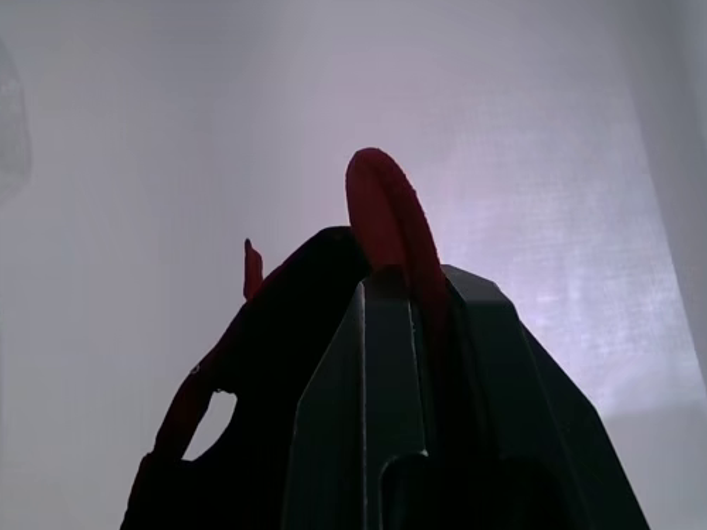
the spot at (x=371, y=362) z-depth (centimetres)	7
which nearer the spot at (x=382, y=197) vs the spot at (x=291, y=489)	spot at (x=291, y=489)
the spot at (x=596, y=447) → the spot at (x=291, y=489) length (centimetres)	3
